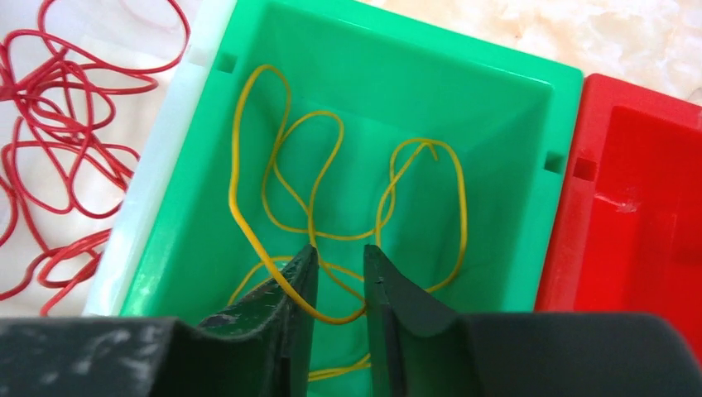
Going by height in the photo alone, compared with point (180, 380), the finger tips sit higher.
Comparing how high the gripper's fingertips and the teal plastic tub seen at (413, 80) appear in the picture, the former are lower.
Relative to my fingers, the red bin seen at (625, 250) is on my right.
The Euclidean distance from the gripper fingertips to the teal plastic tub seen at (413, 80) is 3 in.
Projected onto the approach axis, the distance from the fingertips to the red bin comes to 1 in.
